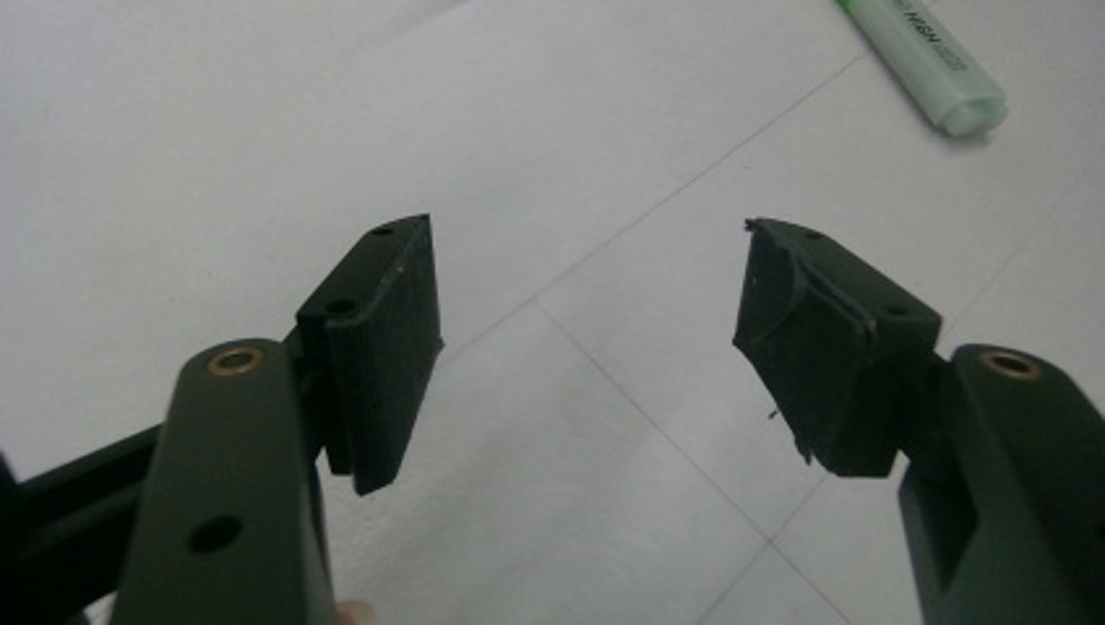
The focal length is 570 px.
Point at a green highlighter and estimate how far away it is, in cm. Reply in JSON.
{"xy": [957, 95], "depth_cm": 20.5}
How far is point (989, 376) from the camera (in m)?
0.070
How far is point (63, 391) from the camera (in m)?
0.153
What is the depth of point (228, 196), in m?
0.187
